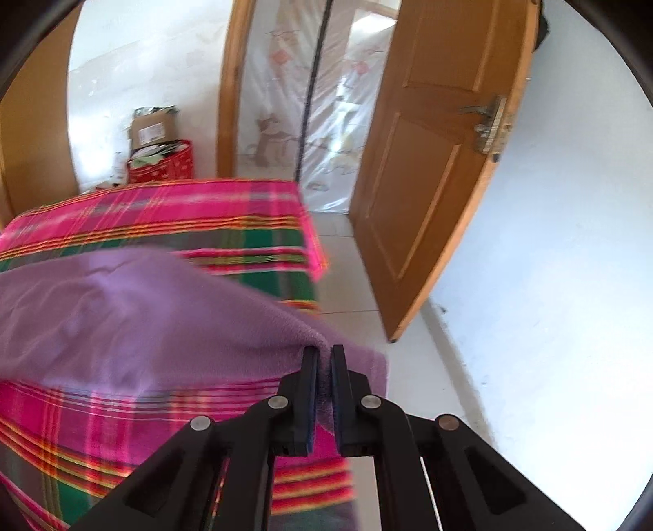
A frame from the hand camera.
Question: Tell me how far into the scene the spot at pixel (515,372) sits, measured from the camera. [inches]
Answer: 30.7 in

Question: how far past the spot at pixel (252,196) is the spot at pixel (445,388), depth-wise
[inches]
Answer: 27.1 in

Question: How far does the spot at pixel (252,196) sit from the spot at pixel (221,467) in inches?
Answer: 13.6 in

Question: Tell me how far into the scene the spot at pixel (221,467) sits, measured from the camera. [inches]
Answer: 2.6 in

